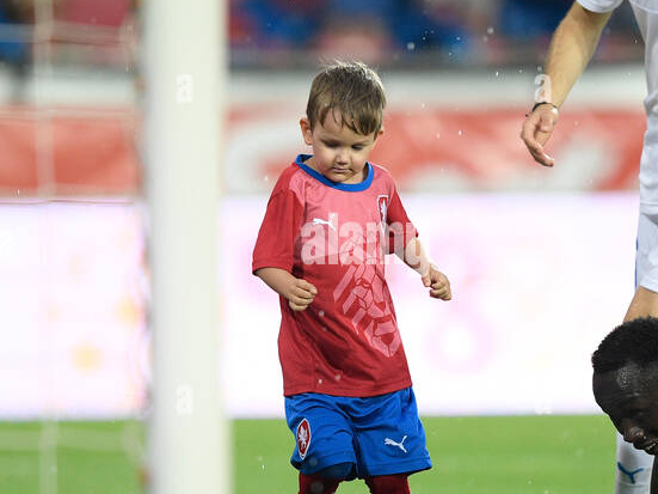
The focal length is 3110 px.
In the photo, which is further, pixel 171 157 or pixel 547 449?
pixel 547 449

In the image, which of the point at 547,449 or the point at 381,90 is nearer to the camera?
the point at 381,90

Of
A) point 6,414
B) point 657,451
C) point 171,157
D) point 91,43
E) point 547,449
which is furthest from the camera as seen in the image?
point 91,43

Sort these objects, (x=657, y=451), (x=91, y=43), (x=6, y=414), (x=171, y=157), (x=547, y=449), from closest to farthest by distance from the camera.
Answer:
(x=171, y=157) < (x=657, y=451) < (x=547, y=449) < (x=6, y=414) < (x=91, y=43)

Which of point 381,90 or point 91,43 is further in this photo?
point 91,43

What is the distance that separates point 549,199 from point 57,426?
3898mm

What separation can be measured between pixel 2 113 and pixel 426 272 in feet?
45.2

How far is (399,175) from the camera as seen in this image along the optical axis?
23665 mm

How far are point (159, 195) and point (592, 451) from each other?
12057 mm

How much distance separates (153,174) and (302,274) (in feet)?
13.0

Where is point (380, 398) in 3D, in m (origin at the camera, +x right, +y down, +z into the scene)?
(0.15, 0.45, 9.13)

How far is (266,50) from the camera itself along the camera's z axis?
26.9 m

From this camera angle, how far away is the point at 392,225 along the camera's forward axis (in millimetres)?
9618

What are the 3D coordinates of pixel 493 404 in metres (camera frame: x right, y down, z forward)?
(1.07, 1.02, 20.19)

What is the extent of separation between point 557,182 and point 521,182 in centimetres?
28

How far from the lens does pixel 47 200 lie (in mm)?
20203

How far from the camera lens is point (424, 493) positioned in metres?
14.3

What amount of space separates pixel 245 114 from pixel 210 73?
18646 millimetres

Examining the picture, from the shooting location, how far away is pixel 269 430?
19.2 metres

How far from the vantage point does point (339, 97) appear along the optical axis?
906cm

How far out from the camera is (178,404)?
5277mm

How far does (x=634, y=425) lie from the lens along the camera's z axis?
837cm

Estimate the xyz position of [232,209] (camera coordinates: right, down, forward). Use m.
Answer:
(-0.65, -0.25, 21.02)
